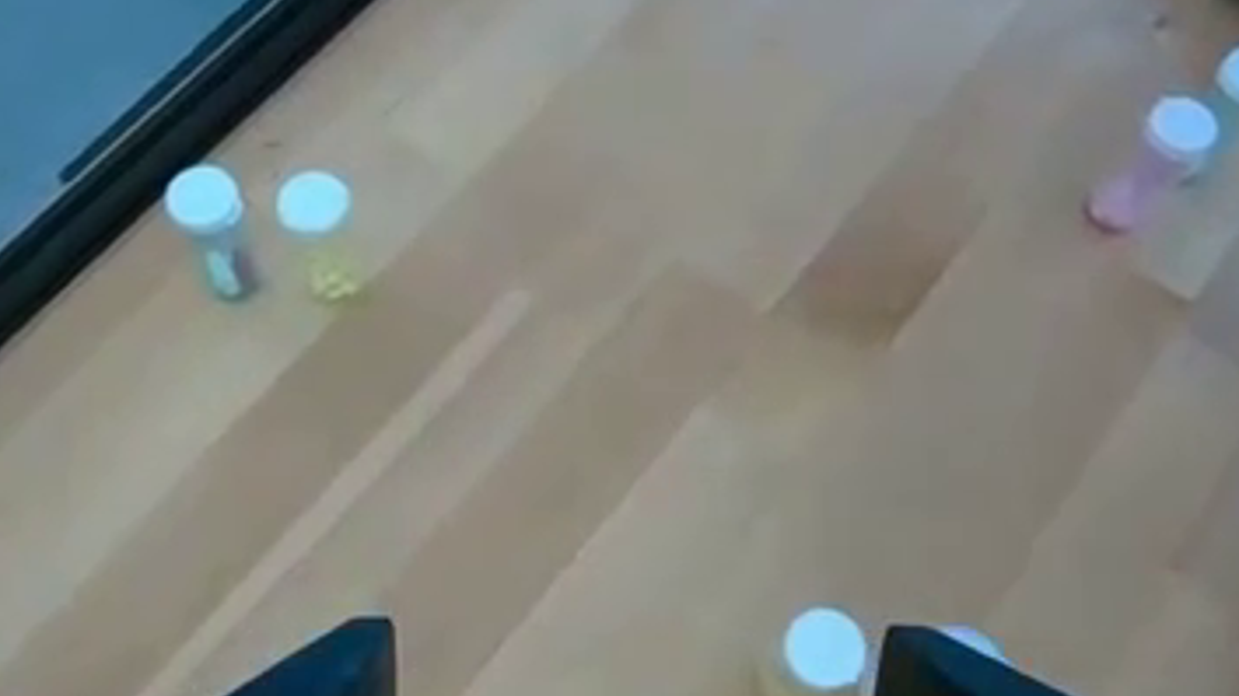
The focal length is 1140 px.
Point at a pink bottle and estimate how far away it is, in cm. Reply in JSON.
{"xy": [1177, 127], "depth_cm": 44.9}
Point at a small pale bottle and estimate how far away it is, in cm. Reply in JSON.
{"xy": [313, 194], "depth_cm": 42.9}
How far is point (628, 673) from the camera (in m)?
0.43
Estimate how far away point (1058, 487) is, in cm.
46.2
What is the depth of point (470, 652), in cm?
43.5
